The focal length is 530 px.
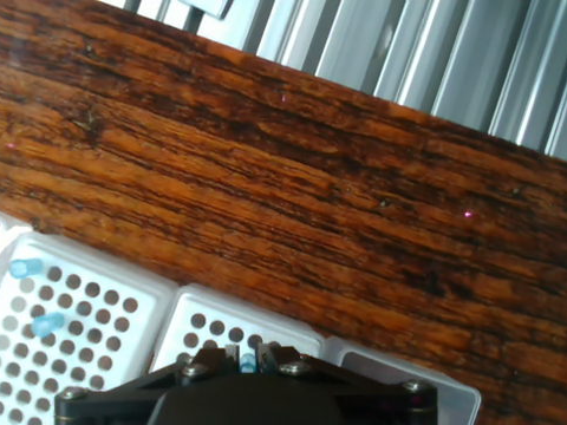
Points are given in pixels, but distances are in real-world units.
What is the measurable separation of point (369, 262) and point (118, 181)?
0.167 metres

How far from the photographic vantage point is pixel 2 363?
0.268m

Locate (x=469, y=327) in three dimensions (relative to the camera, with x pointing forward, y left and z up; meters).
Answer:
(0.346, -0.117, -0.073)

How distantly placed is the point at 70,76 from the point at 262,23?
127mm

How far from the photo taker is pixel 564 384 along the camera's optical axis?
0.349 metres

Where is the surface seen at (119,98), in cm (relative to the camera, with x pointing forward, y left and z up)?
(33.3, 10.4, 7.2)

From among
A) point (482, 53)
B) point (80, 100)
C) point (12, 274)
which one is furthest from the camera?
point (482, 53)

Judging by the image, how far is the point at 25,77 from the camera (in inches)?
12.92

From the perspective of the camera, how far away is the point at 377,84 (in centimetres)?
34.8

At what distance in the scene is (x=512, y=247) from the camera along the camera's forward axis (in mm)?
350

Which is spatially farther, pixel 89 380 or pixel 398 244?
pixel 398 244

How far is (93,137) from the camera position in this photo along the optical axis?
331mm

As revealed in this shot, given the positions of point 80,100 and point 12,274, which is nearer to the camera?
point 12,274

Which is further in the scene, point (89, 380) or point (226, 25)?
point (226, 25)

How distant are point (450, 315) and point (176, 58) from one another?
23.9cm

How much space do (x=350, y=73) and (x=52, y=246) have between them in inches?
8.21

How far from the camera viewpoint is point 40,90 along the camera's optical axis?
32.9 centimetres

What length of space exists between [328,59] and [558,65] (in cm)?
15.0

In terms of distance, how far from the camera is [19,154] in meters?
0.326

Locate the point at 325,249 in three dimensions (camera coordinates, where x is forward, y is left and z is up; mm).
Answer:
(340, -27, -24)

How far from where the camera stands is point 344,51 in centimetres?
34.6

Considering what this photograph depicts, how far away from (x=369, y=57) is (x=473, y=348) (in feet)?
0.647

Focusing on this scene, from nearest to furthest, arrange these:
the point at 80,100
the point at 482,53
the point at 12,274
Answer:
the point at 12,274, the point at 80,100, the point at 482,53
